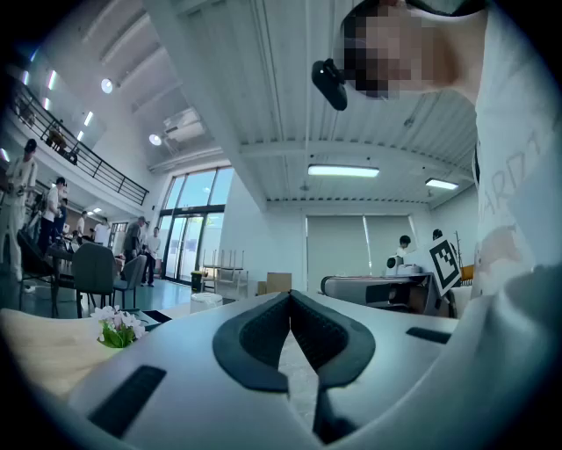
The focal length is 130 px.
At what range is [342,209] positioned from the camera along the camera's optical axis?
376.9 centimetres

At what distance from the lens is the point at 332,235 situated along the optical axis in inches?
147.07

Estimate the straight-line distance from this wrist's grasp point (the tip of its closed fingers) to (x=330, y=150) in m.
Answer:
2.296

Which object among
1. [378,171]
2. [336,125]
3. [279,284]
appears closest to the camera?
[336,125]

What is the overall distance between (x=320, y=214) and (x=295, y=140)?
91.07 inches

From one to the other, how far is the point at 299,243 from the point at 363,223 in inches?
82.28

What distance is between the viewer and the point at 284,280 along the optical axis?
3.300 meters

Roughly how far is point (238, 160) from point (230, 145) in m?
0.309

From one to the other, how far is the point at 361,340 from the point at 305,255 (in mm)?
3553

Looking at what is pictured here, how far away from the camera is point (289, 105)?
1362mm

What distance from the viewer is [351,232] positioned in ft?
12.239

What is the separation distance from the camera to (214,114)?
1182 mm

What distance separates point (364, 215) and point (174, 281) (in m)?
6.542

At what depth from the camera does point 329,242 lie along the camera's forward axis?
3.690m

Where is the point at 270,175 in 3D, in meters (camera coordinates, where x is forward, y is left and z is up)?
(2.774, 0.297, 1.091)

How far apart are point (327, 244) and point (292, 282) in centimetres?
141.9

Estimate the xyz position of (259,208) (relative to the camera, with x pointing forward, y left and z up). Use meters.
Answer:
(3.623, 0.695, 0.465)

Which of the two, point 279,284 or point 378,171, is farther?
point 279,284

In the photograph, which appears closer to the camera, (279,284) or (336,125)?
(336,125)

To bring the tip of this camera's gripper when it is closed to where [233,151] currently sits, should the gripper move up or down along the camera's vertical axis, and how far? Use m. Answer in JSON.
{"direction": "up", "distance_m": 1.162}

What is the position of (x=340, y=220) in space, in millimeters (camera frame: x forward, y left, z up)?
(3827, -1674, 161)

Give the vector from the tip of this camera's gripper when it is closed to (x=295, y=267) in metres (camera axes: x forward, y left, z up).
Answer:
(3.337, -0.282, -1.072)

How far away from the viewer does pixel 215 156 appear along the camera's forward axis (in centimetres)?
456.5

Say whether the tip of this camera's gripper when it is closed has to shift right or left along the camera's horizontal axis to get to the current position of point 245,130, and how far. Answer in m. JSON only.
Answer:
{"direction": "left", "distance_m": 0.596}

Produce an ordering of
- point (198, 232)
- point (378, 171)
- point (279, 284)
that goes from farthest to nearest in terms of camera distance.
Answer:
point (198, 232)
point (279, 284)
point (378, 171)

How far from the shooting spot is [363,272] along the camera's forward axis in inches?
135.88
